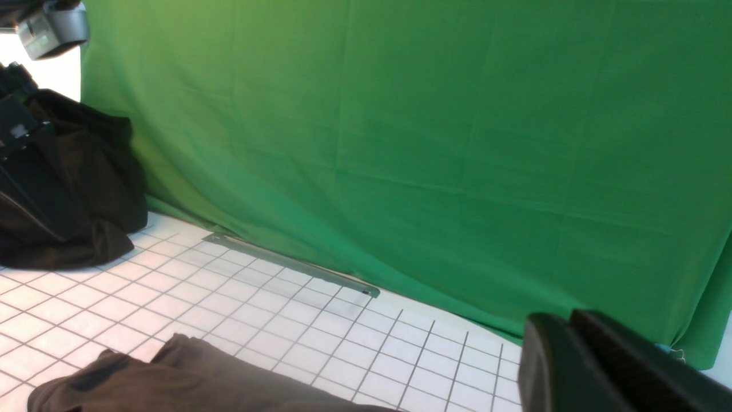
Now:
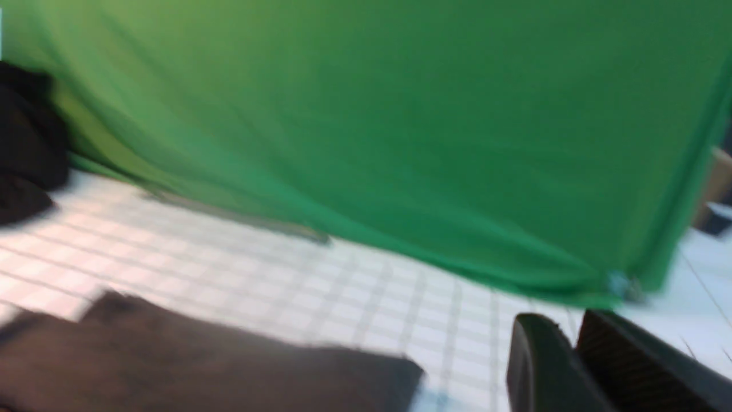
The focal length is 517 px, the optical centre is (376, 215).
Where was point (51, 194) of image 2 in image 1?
[129, 235]
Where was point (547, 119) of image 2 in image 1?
[597, 190]
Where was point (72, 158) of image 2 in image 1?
[146, 199]
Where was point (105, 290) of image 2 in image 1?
[174, 332]
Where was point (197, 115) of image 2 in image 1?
[263, 167]
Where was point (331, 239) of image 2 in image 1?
[381, 291]
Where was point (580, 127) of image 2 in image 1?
[630, 199]
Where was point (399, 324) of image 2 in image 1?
[446, 383]
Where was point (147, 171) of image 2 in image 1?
[213, 216]
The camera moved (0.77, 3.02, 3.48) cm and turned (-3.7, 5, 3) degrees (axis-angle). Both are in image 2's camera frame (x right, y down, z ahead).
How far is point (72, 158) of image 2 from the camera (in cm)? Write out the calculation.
Same point in image 1: (146, 199)
Lens distortion: small
Corrected for the turn = (146, 199) rotated by (3.7, -5, -3) degrees = (87, 178)
Shift in y = 178 − 158 = 20 px
Pixels from centre = 178 − 215 = -37 px
Depth = (focal length × move down − pixels from centre × move ahead) ÷ shift = (517 × 3.02 − (-37) × 3.48) ÷ 20 = (1561.34 − (-128.76)) ÷ 20 = 1690.1 ÷ 20 = 84.5 cm
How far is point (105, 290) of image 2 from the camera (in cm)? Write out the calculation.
Same point in image 1: (174, 332)
Lens distortion: small
Corrected for the turn = (174, 332) rotated by (3.7, -5, -3) degrees = (129, 313)
Shift in x = 129 − 105 = 24 px
Pixels from centre = 129 − 376 = -247 px
Depth = (focal length × move right − pixels from centre × move ahead) ÷ shift = (517 × 0.77 − (-247) × 3.48) ÷ 24 = (398.09 − (-859.56)) ÷ 24 = 1257.65 ÷ 24 = 52.4 cm
